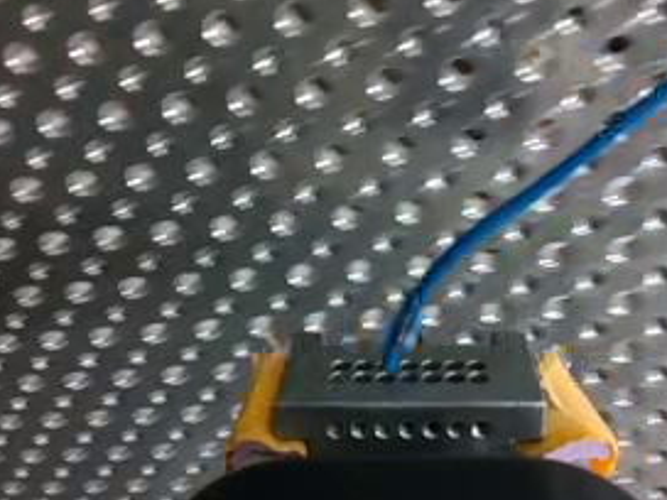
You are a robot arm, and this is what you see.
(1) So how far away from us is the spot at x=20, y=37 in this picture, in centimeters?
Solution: 21.4 cm
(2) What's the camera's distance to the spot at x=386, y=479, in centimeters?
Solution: 7.9 cm
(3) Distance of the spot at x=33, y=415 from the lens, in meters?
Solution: 0.305 m
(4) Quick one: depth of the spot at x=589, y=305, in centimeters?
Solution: 22.8 cm
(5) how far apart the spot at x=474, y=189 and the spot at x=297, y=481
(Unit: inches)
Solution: 5.8 in
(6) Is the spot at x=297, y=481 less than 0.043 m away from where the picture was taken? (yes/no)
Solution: No
